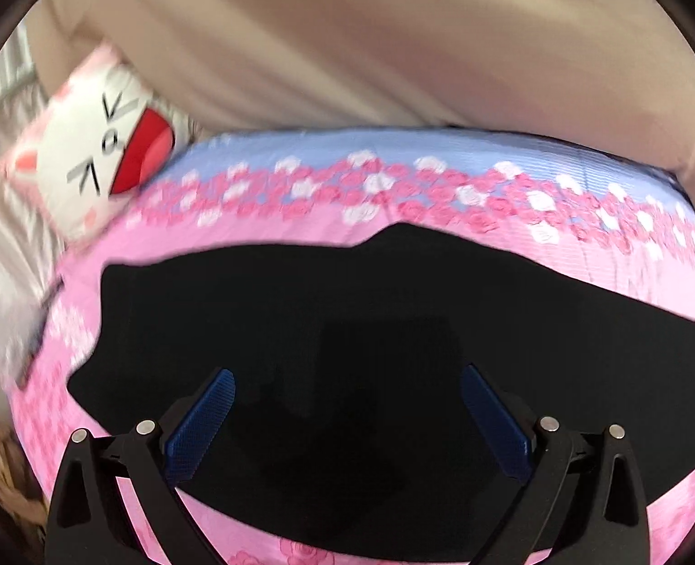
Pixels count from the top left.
Operator: How much distance lies between the spot at (205, 319) and the pink flowered bed located at (302, 208), point to point?
Robot: Around 149 millimeters.
Operator: how much deeper in the frame is the spot at (133, 123) than the pink flowered bed located at (302, 208)
Robot: Around 58 millimeters.
Operator: nearer the camera? the spot at (545, 389) or the spot at (225, 93)
Robot: The spot at (545, 389).
Operator: Quick check: how far is the spot at (515, 93) from the spot at (120, 249)?
Robot: Around 582 millimeters.
Operator: Estimate the camera's range to the spot at (120, 249).
Robot: Around 317 millimeters.
